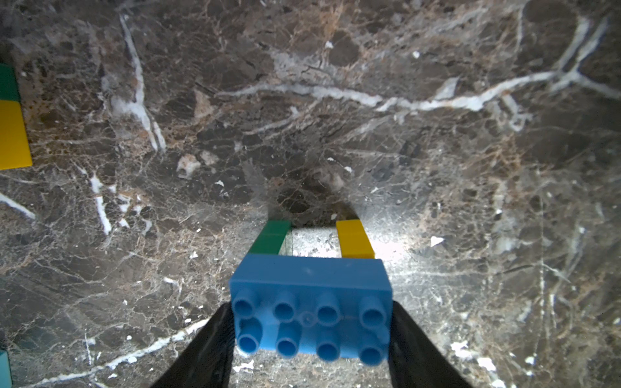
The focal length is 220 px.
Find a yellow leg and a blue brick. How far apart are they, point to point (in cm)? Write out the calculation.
Yellow leg: pixel (356, 248), depth ≈ 10.8 cm
Blue brick: pixel (311, 305), depth ≈ 8.2 cm
Difference in the image plane ≈ 2.7 cm
Depth difference = 10.8 - 8.2 = 2.6 cm
Straight-line distance = √(difference in the image plane² + depth difference²) = √(2.7² + 2.6²) = 3.7 cm
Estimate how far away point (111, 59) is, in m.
0.127
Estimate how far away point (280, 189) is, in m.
0.137
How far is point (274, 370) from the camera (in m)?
0.170
